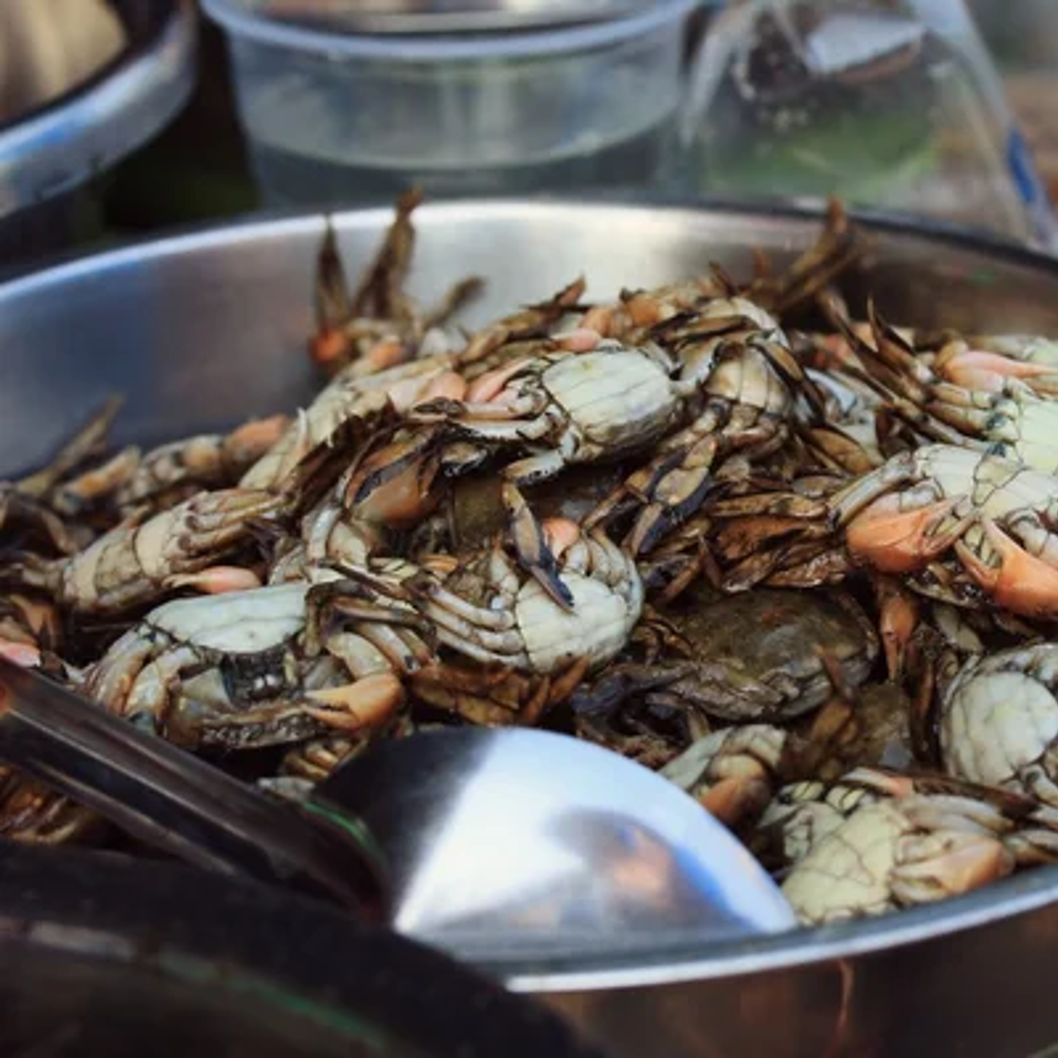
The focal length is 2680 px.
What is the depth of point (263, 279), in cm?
56.8
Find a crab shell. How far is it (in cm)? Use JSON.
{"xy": [897, 858], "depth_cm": 40.3}
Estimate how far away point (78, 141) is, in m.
0.555
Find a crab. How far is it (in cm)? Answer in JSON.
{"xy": [1056, 421], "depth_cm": 48.2}
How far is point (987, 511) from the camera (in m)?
0.455
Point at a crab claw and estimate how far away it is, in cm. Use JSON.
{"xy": [1019, 577], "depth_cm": 44.5}
